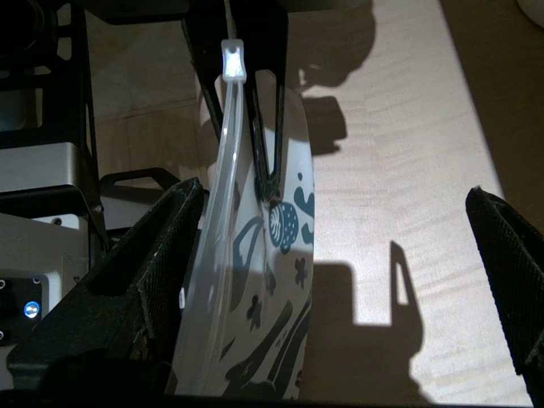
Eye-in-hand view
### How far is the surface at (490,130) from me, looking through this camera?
0.262m

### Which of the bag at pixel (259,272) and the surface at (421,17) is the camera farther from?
the surface at (421,17)

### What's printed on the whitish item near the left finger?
It has dark blue-grey and dark shapes on it, including small flower-like motifs.

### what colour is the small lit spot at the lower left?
Blue

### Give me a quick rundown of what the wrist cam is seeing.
Two dark gripper fingers with a ridged texture frame a pale wood-look surface. Between them, towards the left, is a whitish item with printed shapes and a clear plastic strip along its edge. Dark mechanical parts sit on the left, and strong shadows fall across the surface.

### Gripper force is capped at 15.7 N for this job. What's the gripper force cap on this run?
The gripper force is capped at 15.7 N.

